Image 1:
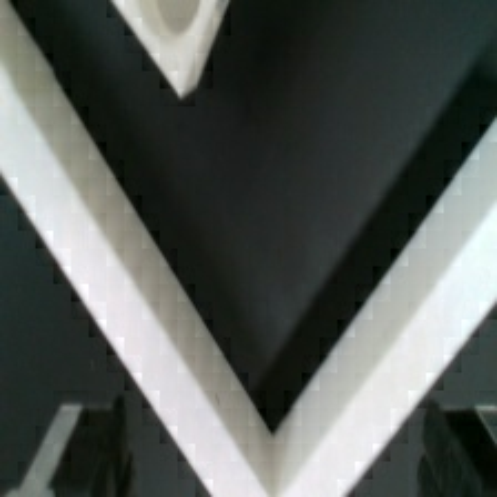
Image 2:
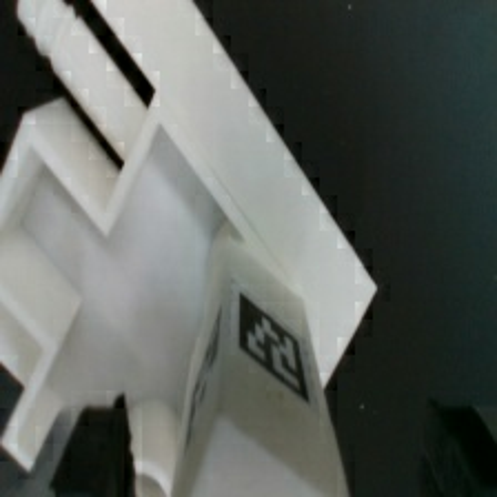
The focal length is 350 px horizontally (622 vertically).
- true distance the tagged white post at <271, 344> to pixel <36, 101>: 4.5 inches
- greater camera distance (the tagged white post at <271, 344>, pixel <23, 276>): pixel <23, 276>
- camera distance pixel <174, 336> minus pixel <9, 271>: 1.3 inches
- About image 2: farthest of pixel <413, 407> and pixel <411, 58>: pixel <413, 407>
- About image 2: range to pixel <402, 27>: 5.9 inches
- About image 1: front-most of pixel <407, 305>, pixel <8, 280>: pixel <407, 305>
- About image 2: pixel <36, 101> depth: 5.6 inches
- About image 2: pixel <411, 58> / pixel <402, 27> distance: 0.3 inches
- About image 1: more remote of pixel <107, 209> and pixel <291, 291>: pixel <291, 291>
